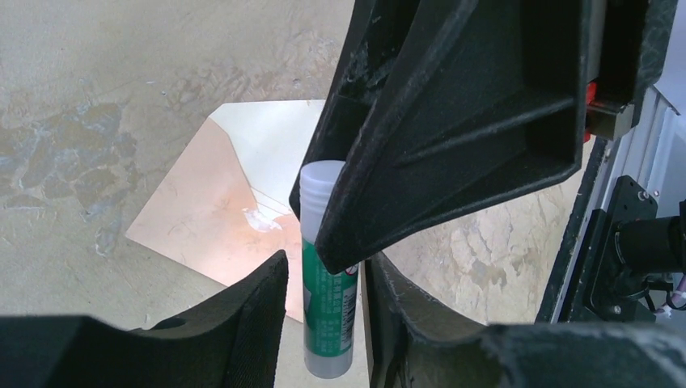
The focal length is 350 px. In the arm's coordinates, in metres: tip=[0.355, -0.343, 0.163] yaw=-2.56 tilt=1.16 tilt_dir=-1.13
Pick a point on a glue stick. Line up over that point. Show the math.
Glue stick: pixel (328, 315)
Spot straight below the gripper: (329, 253)
Error right in the picture: about -0.010 m
Error up in the picture: about -0.024 m
Picture right, in the arm's axes = (cos(yaw), sin(yaw)) = (cos(-2.56), sin(-2.56)) = (-0.836, -0.549)
Picture up, in the arm's axes = (-sin(yaw), cos(yaw)) = (0.549, -0.836)
Move = error right * picture right + error up * picture up = -0.010 * (-0.836, -0.549) + (-0.024) * (0.549, -0.836) = (-0.005, 0.026) m
New position = tip + move = (0.355, -0.343) + (-0.005, 0.026) = (0.350, -0.317) m
Length of the move = sqrt((-0.005)^2 + 0.026^2) = 0.026 m
Lined up already (within 0.02 m)? 0.026 >= 0.02, so no
